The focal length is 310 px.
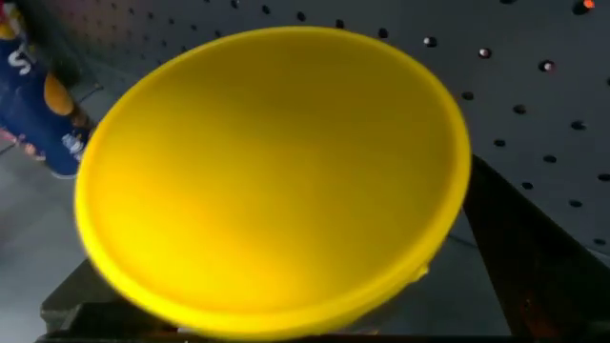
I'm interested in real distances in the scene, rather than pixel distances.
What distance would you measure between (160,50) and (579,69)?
31.9 cm

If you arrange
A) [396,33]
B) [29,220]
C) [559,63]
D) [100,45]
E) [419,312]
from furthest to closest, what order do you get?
[100,45], [29,220], [419,312], [396,33], [559,63]

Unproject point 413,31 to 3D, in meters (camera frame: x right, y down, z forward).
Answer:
(0.059, -0.076, 0.169)

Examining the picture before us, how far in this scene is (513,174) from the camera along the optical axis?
0.19 m

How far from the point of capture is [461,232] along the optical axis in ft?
0.84

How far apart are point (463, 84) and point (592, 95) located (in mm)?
54

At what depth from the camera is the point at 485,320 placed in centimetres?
22.8

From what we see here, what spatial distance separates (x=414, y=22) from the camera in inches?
6.51

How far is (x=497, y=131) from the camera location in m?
0.18

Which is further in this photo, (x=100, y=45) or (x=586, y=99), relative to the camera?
(x=100, y=45)

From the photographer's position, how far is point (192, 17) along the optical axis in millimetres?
253

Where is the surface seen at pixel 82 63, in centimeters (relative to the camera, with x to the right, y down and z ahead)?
(-30.2, -14.8, 42.3)

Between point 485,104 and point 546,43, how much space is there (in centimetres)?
3.9

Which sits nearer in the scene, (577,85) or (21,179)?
(577,85)

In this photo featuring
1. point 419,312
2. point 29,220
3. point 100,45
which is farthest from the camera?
point 100,45

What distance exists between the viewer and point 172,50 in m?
0.29

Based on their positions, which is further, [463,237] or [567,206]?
[463,237]

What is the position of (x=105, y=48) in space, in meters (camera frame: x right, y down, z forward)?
(-0.232, -0.145, 0.362)

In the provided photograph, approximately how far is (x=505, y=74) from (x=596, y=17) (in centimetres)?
3.7

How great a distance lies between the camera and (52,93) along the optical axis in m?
0.28

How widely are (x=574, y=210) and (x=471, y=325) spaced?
0.346 feet

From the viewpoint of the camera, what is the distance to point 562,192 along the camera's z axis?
0.601 feet

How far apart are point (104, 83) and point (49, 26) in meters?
0.08
